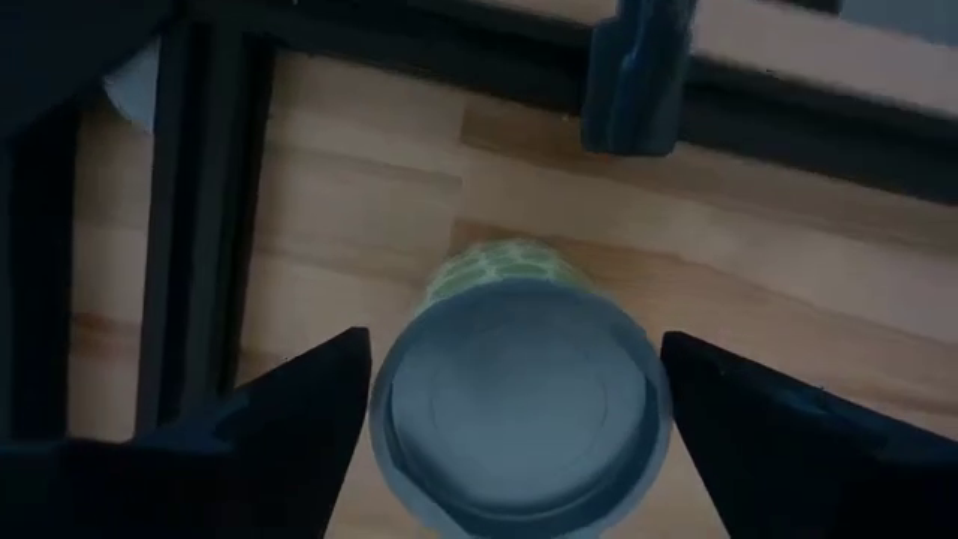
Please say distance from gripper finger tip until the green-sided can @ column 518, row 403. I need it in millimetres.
11 millimetres, roughly.
